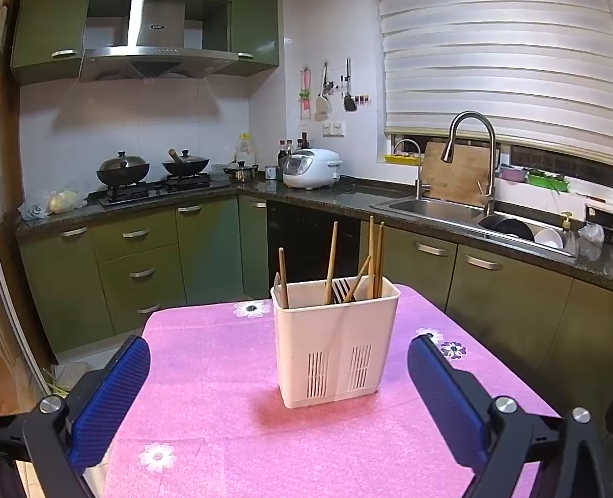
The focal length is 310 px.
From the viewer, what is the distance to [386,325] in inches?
13.91

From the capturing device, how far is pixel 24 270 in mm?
1091

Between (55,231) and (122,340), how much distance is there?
0.72 metres

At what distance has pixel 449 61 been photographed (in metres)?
1.29

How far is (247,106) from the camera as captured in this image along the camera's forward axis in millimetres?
2292

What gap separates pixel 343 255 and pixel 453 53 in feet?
3.94

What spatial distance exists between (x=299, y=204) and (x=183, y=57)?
43.34 inches

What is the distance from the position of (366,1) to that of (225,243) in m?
1.75

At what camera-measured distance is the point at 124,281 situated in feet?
4.73

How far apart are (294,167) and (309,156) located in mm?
102

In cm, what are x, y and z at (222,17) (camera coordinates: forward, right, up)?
(162.8, -52.0, 156.4)

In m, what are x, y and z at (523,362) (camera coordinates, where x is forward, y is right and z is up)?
(0.784, 0.707, -0.357)

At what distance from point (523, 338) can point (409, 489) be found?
30.74 inches

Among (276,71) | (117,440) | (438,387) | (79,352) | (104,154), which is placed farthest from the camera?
(276,71)

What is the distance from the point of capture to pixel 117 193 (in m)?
1.50

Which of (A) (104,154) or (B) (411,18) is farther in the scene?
(A) (104,154)

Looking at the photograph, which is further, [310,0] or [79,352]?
[310,0]

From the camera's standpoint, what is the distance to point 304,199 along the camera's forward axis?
140.5cm

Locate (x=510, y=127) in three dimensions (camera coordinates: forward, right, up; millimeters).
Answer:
(1177, 980, 569)

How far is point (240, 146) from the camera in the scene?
230.4 centimetres

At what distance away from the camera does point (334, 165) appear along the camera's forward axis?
1.66 metres

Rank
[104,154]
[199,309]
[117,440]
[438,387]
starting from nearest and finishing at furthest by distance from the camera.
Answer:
[438,387], [117,440], [199,309], [104,154]

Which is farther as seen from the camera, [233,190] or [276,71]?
[276,71]
